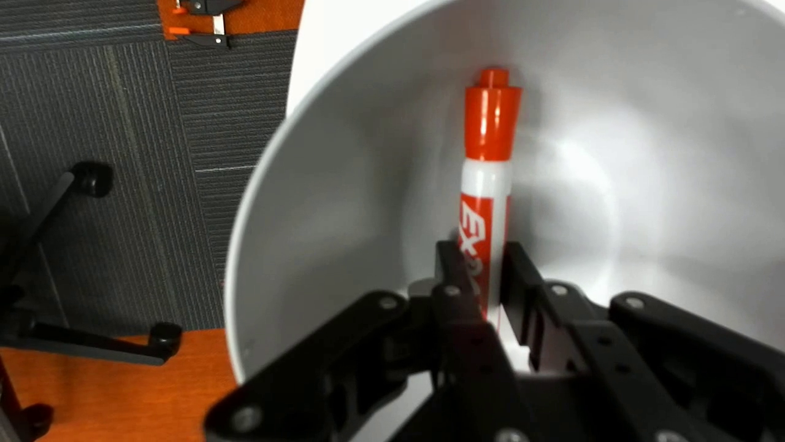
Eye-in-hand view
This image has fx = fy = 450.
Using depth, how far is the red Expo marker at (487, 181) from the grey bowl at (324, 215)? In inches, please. Looks like 2 inches.
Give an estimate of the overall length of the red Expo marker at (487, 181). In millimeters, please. Around 69 millimeters, longest side.
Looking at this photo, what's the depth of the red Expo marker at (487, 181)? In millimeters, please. Depth: 146 millimeters.
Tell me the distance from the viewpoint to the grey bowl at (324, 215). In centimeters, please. 13 centimeters.
